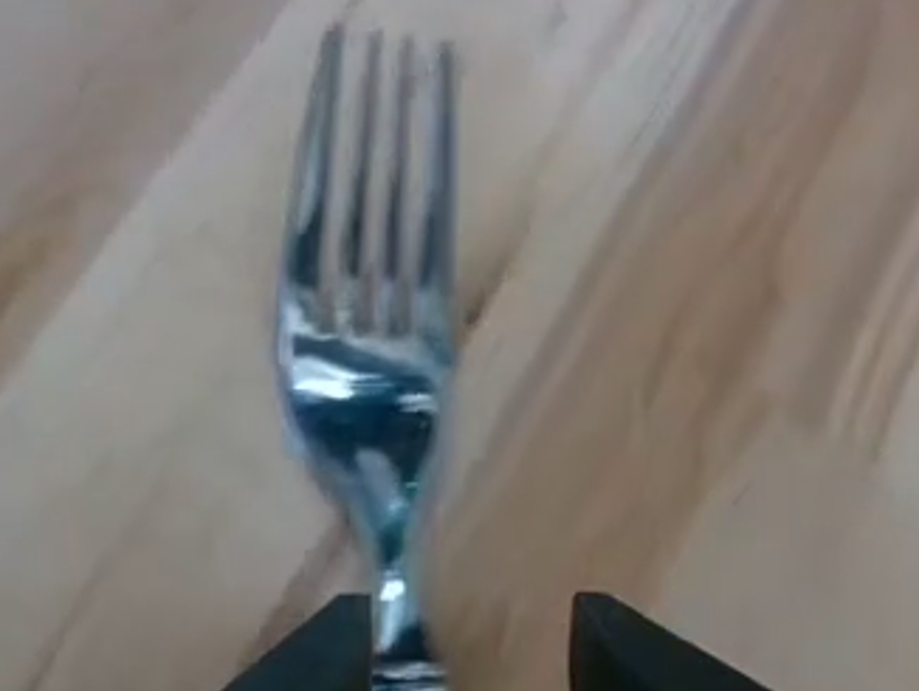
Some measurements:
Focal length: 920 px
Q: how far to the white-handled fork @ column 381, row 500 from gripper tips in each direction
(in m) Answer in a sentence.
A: Travel 0.012 meters to the left, 0.013 meters up and 0.011 meters forward.
